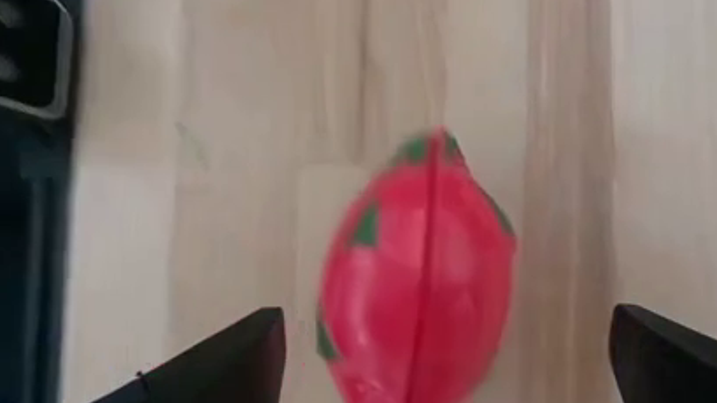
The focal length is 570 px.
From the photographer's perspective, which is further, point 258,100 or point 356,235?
point 258,100

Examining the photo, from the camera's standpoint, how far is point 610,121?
15.3cm

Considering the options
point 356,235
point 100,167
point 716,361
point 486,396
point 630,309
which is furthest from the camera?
point 100,167

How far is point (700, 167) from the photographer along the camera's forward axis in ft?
0.47

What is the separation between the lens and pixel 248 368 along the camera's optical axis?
3.33 inches

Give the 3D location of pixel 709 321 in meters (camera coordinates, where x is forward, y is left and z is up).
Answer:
(0.138, -0.090, -0.031)

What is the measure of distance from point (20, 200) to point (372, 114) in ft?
0.47

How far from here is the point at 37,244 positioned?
21.5 cm

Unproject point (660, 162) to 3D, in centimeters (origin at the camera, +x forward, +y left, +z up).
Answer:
(14.7, -8.0, 1.1)

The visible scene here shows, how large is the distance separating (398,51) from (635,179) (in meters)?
0.08

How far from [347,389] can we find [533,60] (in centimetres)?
10.4

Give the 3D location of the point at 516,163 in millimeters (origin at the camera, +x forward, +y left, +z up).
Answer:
(160, -45, 11)

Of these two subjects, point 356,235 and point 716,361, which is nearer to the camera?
point 716,361

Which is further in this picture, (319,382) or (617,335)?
(319,382)

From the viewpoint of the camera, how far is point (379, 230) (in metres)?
0.12

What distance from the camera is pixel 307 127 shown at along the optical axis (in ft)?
0.60

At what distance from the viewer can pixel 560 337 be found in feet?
0.49

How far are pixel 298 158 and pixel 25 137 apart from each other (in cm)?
10.8

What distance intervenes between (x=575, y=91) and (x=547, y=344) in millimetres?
70

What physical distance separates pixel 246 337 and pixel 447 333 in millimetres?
47

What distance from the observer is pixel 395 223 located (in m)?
0.12

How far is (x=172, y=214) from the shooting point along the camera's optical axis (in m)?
0.20

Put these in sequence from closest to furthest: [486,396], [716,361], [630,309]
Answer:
[716,361] → [630,309] → [486,396]
